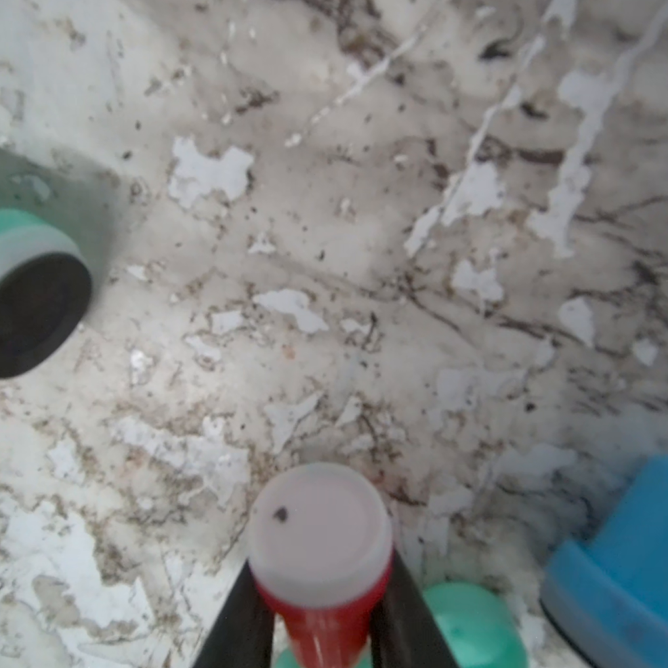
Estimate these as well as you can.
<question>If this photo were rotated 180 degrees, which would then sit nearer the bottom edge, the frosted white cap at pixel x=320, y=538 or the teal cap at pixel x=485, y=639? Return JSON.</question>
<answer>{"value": "the frosted white cap"}</answer>
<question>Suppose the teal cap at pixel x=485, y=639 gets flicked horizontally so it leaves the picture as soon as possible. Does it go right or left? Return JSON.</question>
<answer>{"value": "right"}</answer>
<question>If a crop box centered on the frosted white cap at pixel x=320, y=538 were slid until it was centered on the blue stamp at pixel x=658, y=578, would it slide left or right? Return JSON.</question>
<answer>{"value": "right"}</answer>
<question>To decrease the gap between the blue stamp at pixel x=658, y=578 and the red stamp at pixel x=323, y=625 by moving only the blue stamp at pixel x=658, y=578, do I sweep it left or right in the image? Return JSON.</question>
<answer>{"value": "left"}</answer>
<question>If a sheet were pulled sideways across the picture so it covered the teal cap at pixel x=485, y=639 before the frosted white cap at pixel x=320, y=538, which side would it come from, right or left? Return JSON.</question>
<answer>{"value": "right"}</answer>
